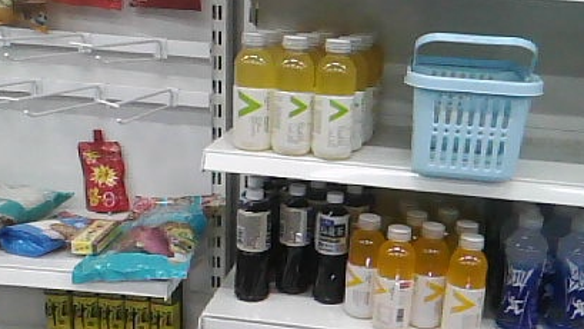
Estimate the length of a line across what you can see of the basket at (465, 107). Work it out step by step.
Physical span ≈ 16.4 cm
Edge pixels: (413, 105), (529, 110)
Span in pixels = √((529 - 413)² + (110 - 105)²) = 116 px
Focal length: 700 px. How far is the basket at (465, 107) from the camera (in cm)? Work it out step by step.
Depth = focal length × physical span / span in pixels = 700 × 16.4 / 116 = 99.0 cm
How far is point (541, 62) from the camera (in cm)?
134.6
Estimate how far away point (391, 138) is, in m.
1.297
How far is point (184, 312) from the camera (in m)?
1.615
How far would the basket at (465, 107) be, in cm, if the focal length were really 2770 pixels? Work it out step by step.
Depth = focal length × physical span / span in pixels = 2770 × 16.4 / 116 = 391.6 cm
